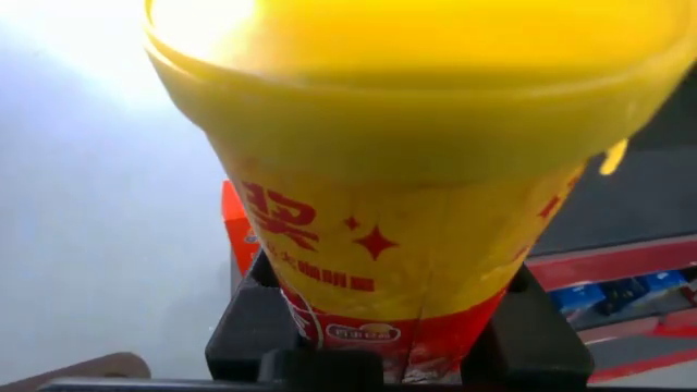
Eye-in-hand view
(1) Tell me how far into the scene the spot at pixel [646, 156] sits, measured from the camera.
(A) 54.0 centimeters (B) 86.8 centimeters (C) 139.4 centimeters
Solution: A
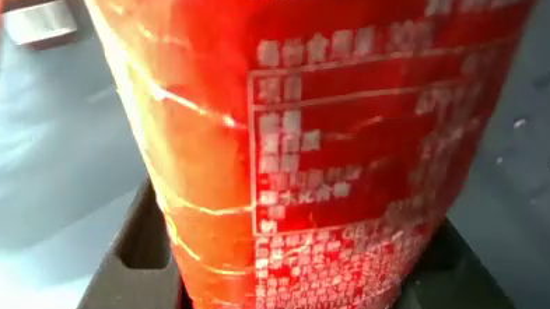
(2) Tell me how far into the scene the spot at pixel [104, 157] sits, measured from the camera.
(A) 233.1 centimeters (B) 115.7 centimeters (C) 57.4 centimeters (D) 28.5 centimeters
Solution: D
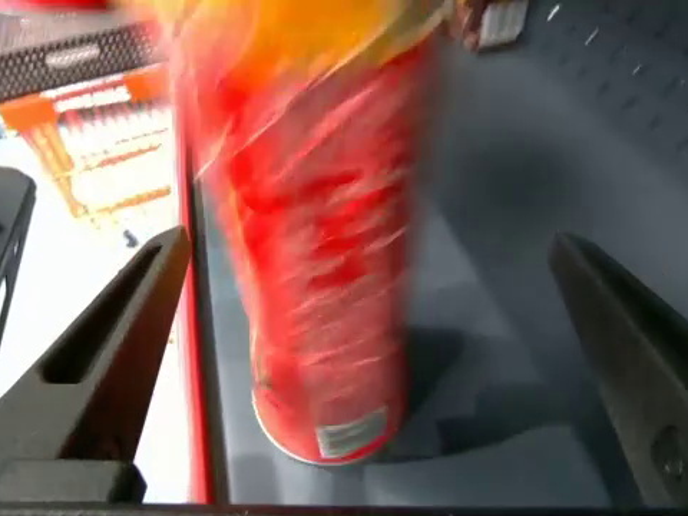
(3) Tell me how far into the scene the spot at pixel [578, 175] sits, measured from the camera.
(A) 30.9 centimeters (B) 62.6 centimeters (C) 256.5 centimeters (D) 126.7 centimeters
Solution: A
